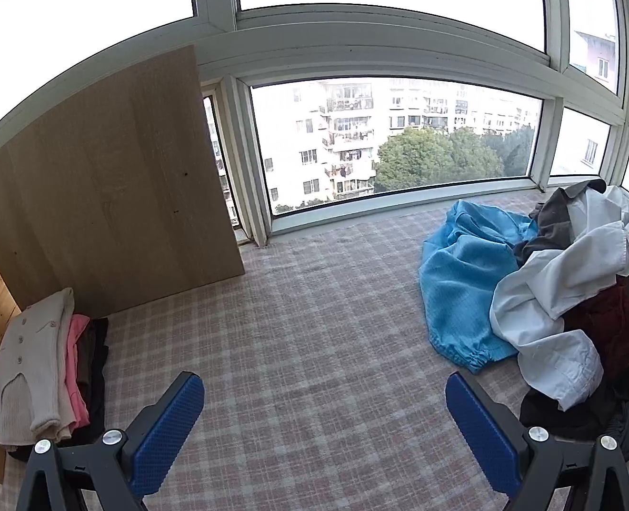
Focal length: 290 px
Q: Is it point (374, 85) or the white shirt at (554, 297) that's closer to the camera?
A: The white shirt at (554, 297)
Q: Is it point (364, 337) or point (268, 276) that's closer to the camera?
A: Point (364, 337)
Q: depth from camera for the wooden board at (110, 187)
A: Around 0.386 m
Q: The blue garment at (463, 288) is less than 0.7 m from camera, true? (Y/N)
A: Y
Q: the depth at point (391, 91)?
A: Around 0.541 m
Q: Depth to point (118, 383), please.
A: Around 0.353 m
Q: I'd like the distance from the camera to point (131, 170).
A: Around 0.388 m
